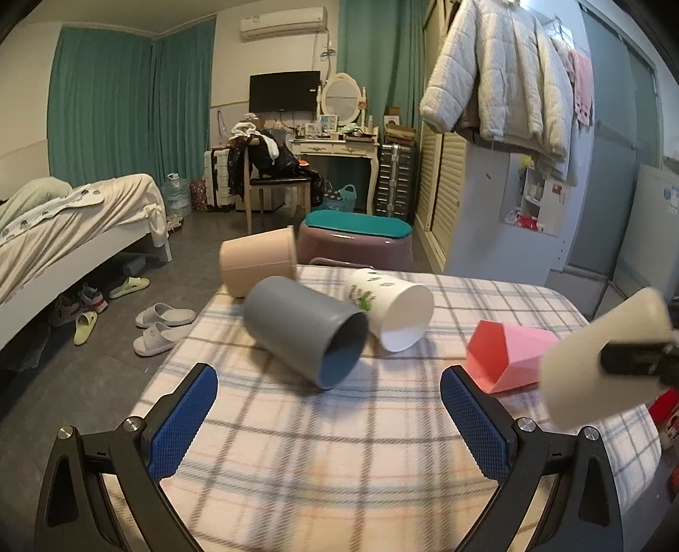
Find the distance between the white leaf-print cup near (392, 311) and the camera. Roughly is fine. about 241 mm
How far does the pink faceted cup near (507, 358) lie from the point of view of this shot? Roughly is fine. about 186 mm
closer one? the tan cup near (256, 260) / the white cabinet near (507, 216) the tan cup
